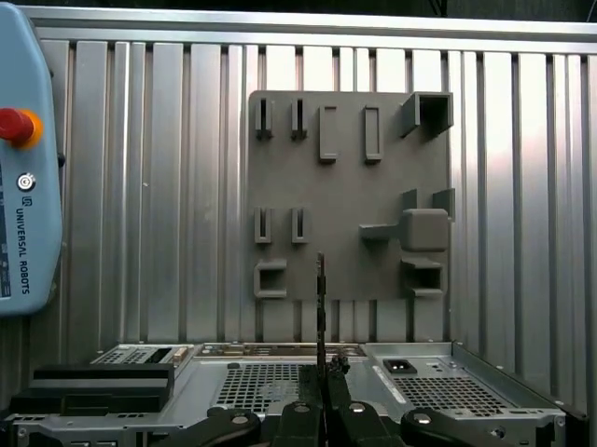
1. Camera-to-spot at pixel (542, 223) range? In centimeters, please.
39.3 cm
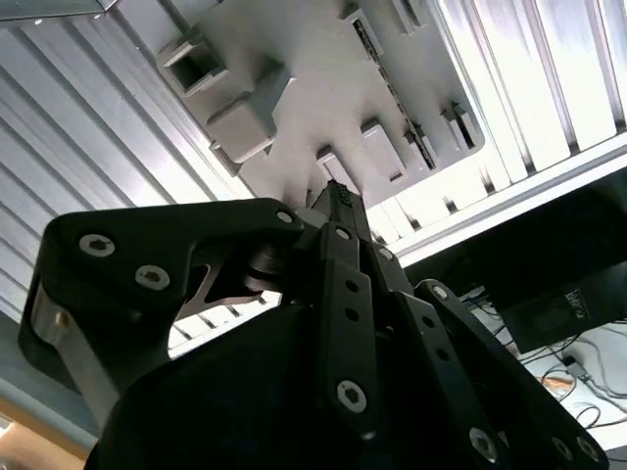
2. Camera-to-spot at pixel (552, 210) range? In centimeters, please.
120.9 cm
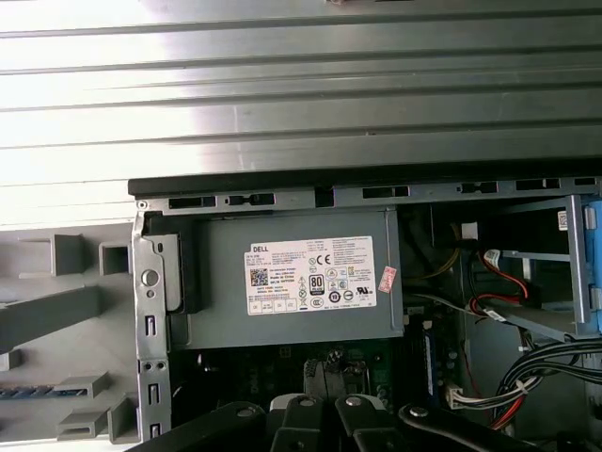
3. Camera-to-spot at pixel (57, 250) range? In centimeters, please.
33.5 cm
